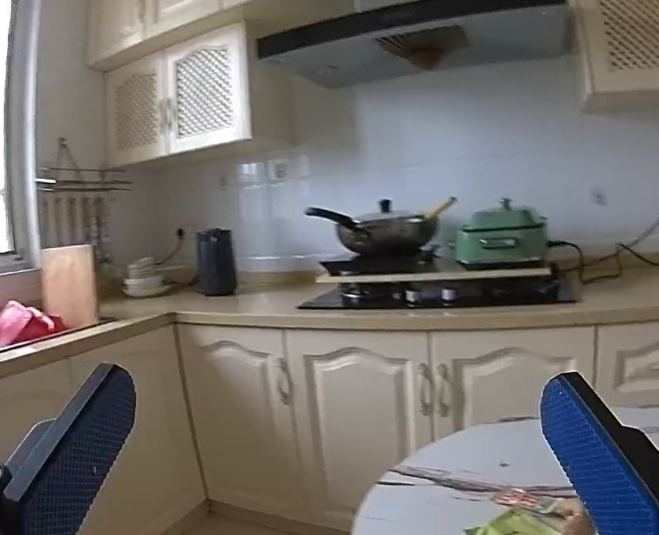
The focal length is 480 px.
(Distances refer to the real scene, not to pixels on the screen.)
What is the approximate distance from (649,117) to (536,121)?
41.9 cm

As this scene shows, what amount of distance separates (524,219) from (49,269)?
4.860 feet

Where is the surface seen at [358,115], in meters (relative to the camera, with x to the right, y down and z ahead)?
(0.108, -0.572, 1.826)

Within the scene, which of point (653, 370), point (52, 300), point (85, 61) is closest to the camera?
point (653, 370)

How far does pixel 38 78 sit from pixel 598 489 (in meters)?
2.100

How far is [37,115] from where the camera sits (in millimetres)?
1627

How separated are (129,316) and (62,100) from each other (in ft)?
3.204

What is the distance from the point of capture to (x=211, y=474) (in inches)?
65.38

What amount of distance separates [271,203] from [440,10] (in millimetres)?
1054

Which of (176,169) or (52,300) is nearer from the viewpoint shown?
(52,300)

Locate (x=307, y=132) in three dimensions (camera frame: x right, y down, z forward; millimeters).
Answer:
(-89, -529, 1919)

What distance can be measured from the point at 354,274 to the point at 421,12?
76.7 centimetres

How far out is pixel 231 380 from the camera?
1548 mm

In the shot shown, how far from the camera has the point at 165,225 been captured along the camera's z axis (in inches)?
87.71

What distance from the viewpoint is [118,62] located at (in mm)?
1876

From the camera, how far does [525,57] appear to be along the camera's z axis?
4.988ft

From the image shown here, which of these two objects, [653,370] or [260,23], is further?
[260,23]

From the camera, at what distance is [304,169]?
193.7 cm

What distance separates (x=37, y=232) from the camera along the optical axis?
1.644 m

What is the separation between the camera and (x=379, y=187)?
5.973 ft

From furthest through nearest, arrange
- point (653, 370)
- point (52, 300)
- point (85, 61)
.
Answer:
point (85, 61) → point (52, 300) → point (653, 370)

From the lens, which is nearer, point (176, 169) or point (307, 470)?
point (307, 470)

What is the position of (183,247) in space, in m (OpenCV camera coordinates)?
(-0.662, -0.085, 2.204)
